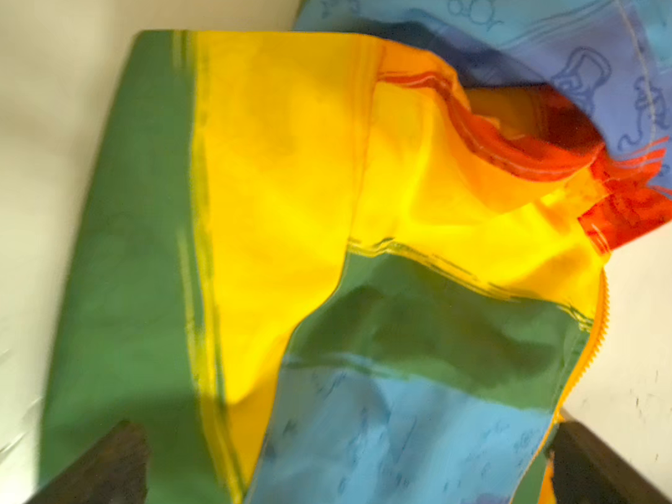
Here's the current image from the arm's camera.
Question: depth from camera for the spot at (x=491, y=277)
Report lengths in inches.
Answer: Estimated at 7.7 inches.

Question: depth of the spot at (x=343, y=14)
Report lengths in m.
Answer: About 0.134 metres.

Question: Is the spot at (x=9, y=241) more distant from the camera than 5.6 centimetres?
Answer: yes

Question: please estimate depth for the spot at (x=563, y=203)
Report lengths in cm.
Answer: About 18.8 centimetres.

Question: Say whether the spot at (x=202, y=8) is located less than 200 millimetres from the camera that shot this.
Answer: yes

